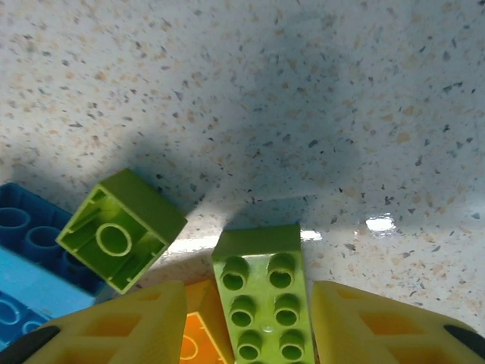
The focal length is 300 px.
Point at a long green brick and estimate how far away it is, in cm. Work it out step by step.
Location: (267, 311)
Edge pixels: (221, 302), (306, 292)
Size in pixels = sqrt((306 - 221)**2 + (302 - 292)**2) = 86 px
Real size ~ 3.1 cm
Depth = focal length * real size / size in pixels = 300 * 3.1 / 86 = 10.8 cm
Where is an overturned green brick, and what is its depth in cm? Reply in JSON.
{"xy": [120, 230], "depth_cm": 11.0}
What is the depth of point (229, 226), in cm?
12.0
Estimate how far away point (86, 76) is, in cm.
10.9
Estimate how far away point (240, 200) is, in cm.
11.6
